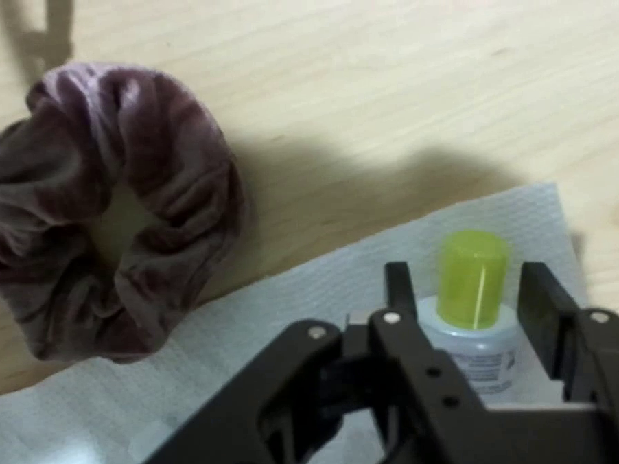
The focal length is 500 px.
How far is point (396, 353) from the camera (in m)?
0.11
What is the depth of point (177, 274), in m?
0.17
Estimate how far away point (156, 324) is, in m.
0.16
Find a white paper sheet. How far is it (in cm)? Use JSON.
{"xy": [224, 353], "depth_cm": 19.9}
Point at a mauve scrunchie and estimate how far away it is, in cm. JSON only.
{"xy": [73, 185], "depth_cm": 14.2}
